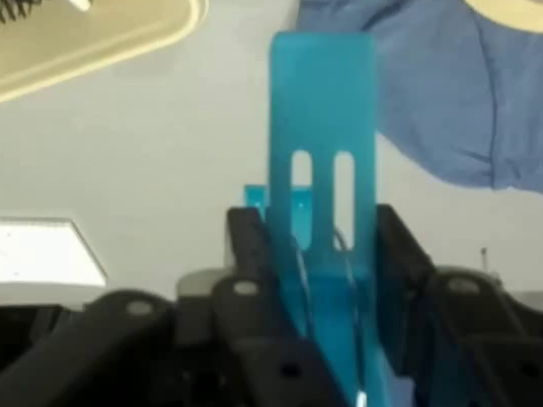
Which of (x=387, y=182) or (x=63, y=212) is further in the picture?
(x=63, y=212)

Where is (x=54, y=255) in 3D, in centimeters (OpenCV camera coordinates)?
(-19.3, 4.7, 64.6)

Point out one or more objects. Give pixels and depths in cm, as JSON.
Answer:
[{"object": "light blue cloth pin", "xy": [324, 87], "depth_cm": 16.7}]

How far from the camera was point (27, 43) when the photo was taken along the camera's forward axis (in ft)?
1.065

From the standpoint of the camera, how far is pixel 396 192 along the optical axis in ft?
1.733

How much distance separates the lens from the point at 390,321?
0.485 ft

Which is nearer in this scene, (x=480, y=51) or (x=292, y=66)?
(x=292, y=66)

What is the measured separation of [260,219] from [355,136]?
2.8 cm

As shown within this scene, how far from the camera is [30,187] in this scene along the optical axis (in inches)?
21.12

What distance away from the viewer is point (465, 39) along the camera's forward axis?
37.4 cm

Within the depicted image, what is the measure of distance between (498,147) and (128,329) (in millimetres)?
386

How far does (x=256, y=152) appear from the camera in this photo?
0.484 metres

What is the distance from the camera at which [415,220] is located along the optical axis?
566 mm

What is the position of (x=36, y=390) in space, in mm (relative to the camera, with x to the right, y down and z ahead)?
(-32, 25, 99)

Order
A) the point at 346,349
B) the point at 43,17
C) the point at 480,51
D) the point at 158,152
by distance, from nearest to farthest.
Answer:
the point at 346,349
the point at 43,17
the point at 480,51
the point at 158,152

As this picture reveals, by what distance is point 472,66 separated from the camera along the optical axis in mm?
393

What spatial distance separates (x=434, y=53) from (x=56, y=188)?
29.1cm

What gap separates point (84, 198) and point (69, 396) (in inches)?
18.46
